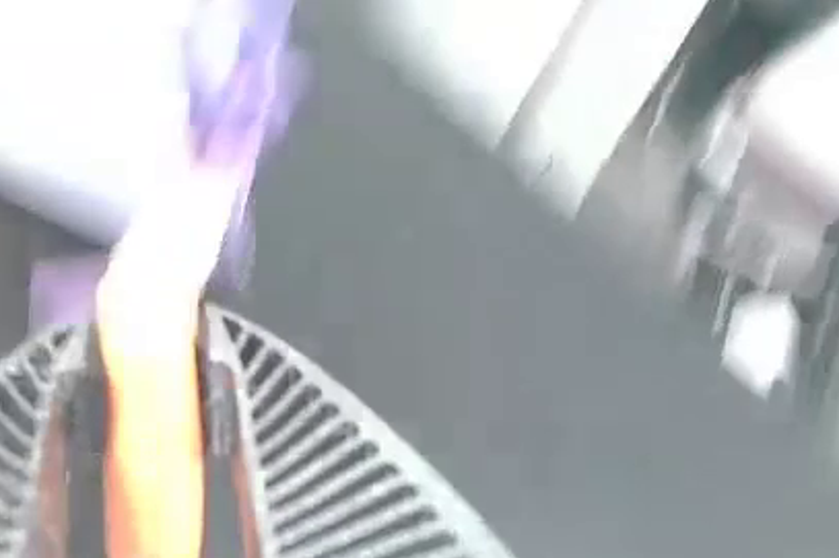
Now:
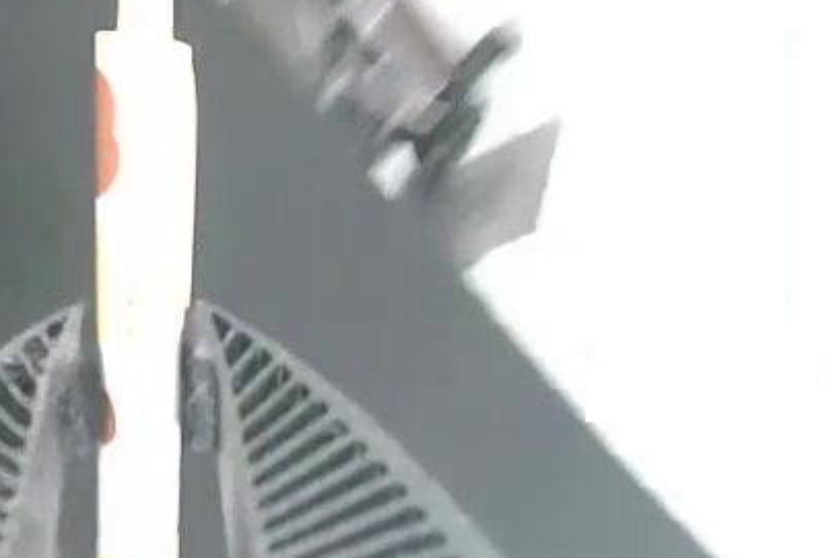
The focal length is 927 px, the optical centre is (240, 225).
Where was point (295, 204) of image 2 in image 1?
[680, 426]
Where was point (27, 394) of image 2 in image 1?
on the gripper
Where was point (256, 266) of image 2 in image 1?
[643, 493]
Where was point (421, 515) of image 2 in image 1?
on the gripper
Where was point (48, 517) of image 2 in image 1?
on the gripper
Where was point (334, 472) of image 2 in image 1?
on the gripper
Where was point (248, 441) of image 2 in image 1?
on the gripper
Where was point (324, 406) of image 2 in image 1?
on the gripper
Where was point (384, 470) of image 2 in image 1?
on the gripper
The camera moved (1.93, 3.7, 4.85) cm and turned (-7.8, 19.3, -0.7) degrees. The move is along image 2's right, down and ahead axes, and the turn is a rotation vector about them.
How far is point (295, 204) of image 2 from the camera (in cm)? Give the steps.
Match in image 1: (680, 426)
Lens distortion: small
Without the rotation = (680, 426) rotated by (7.8, -19.3, 0.7) degrees = (333, 287)
Shift in y = 287 - 204 = 83 px
Pixels from centre = 287 - 225 = 62 px
Depth = (focal length × move down - pixels from centre × move ahead) / shift = (927 × 3.7 - 62 × 4.85) / 83 = (3429.9 - 300.7) / 83 = 3129.2 / 83 = 37.7 cm
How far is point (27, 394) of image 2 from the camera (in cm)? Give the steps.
Match in image 1: it moves with the camera, so can't triangulate
Depth ≈ 11.6 cm
